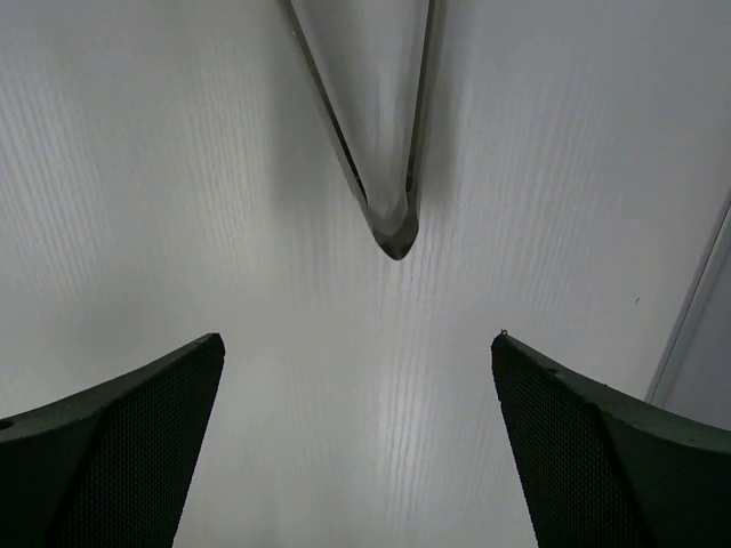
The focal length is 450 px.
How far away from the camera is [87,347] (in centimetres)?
23.1

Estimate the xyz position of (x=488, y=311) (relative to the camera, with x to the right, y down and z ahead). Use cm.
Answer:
(6.3, 1.7, 23.0)

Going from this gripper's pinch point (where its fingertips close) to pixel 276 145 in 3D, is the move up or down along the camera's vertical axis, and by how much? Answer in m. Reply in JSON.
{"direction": "up", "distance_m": 0.075}

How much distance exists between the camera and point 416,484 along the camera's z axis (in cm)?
29.3

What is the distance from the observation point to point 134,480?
0.301ft

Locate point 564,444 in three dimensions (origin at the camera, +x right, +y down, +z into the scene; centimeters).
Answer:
(4.3, 3.6, 9.6)

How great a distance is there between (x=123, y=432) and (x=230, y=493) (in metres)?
0.233

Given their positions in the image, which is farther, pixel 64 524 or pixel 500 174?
pixel 500 174

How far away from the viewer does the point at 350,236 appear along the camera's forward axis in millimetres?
208

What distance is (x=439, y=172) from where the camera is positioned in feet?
0.639

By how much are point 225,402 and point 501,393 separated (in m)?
0.169

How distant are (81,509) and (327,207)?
0.483 feet

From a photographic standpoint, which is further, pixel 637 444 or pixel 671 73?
pixel 671 73

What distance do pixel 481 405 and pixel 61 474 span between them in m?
0.229

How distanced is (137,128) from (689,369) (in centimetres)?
31.5

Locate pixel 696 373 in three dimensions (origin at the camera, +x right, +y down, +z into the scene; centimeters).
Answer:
(19.6, 5.7, 26.2)

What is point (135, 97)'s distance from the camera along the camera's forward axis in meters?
0.175

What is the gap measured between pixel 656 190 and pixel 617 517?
0.575 ft

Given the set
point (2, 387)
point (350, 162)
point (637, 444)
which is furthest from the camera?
point (2, 387)

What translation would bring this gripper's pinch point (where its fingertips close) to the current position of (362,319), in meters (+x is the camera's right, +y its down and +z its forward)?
(0.002, 0.001, 0.081)

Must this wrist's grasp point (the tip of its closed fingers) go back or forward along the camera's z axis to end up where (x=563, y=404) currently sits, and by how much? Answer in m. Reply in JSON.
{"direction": "back", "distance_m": 0.053}

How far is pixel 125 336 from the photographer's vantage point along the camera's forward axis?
0.228 meters

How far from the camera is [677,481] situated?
0.061 metres

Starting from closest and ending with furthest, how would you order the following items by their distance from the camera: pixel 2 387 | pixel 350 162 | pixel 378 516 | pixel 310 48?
1. pixel 310 48
2. pixel 350 162
3. pixel 2 387
4. pixel 378 516

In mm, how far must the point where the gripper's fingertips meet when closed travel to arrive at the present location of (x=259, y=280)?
84

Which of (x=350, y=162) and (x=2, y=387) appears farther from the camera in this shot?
(x=2, y=387)

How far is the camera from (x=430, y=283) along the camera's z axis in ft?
0.725
